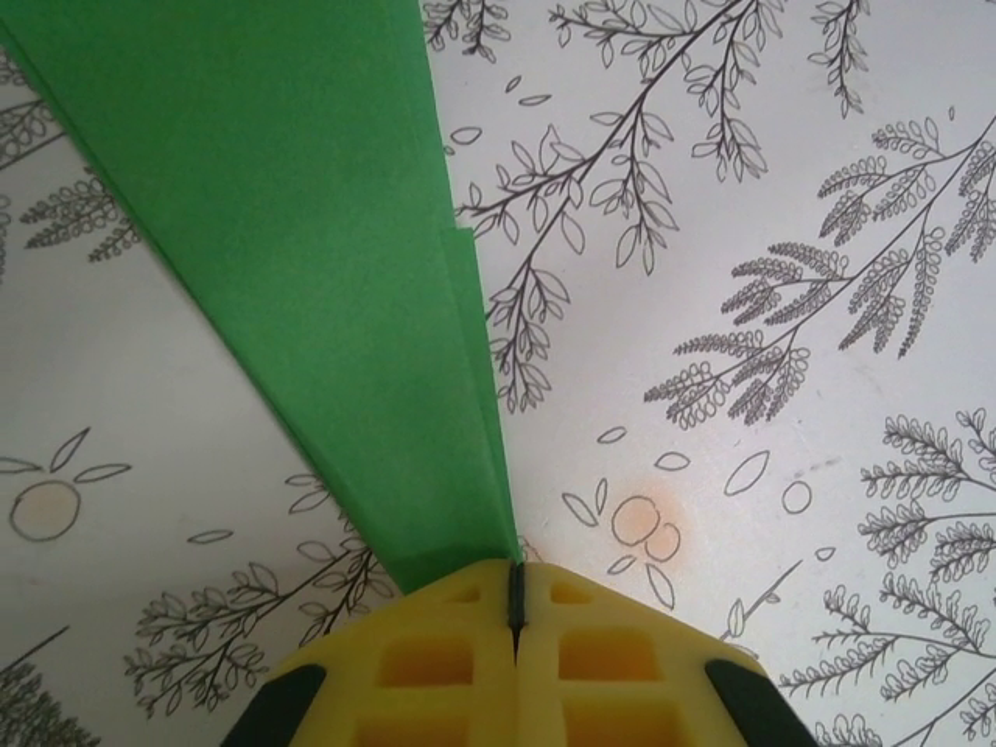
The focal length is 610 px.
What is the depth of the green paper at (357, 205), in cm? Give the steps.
True span: about 4.4 cm
Edge pixels: (208, 315), (440, 146)
Span in the image = sqrt((440 - 208)^2 + (315 - 146)^2) = 287 px
Distance from the camera = focal length * true span / span in the image = 610 * 4.4 / 287 = 9.4 cm
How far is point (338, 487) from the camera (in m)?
0.091
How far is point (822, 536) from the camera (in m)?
0.111
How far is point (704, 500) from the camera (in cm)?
10.6
